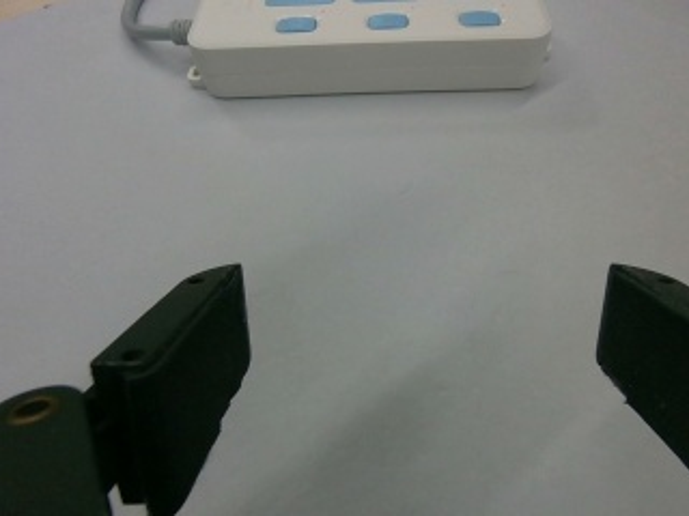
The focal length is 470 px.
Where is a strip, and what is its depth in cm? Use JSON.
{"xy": [362, 48], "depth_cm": 20.8}
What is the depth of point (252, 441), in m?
0.144
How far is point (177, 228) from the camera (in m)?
0.190
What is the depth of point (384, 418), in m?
0.147
